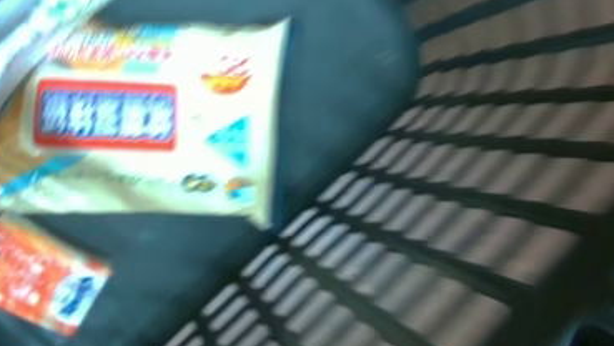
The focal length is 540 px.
How far does the surface at (69, 82) lie from the point of view of this shot?
Answer: 0.308 m
Please tell me whether the surface at (420, 105) or the surface at (473, 343) is farther from the camera.
Answer: the surface at (420, 105)
Is it the case that the surface at (350, 22) is closer to the camera than the surface at (320, 250)?
Answer: no
Checking: how far is the surface at (524, 25) from my camera right now?
Answer: 0.304 m
what depth is the surface at (564, 135) at
Answer: 0.245 m
